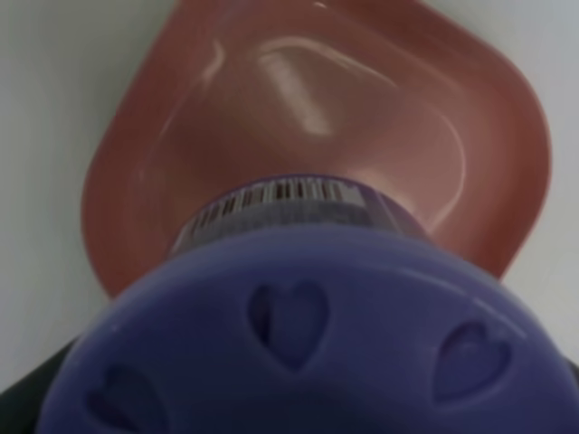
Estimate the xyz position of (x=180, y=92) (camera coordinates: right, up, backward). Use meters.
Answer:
(-0.038, 0.046, -0.195)

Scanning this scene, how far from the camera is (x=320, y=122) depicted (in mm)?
195

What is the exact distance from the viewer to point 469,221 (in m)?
0.201

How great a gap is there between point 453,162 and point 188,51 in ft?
0.336

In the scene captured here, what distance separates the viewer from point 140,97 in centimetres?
19.5

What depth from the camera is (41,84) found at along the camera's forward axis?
0.192m

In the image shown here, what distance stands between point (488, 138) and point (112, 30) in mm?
138

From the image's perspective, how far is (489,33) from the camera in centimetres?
18.9

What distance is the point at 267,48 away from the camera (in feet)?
0.632

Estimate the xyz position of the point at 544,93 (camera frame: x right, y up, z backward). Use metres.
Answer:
(0.089, 0.044, -0.190)

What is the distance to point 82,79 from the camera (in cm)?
19.3

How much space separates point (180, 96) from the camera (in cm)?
19.6

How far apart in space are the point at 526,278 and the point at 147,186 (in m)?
0.142

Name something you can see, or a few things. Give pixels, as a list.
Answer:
- purple-lidded tub [308,335]
